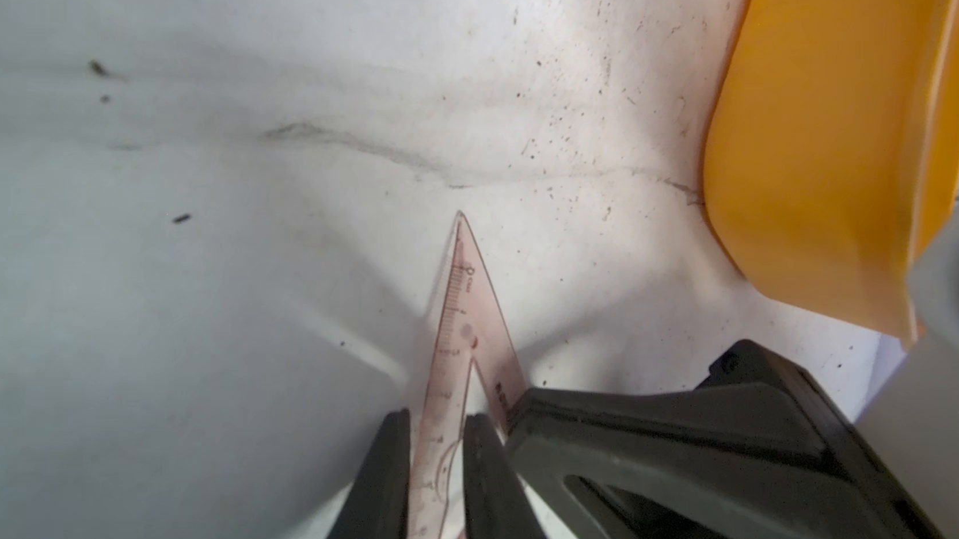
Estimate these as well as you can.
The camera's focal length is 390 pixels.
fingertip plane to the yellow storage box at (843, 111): 76 mm
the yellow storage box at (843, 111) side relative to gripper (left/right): Right
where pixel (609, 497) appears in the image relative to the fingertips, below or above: Below
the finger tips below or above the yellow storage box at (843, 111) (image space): Below
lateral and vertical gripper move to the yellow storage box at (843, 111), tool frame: 143 mm right, 57 mm up
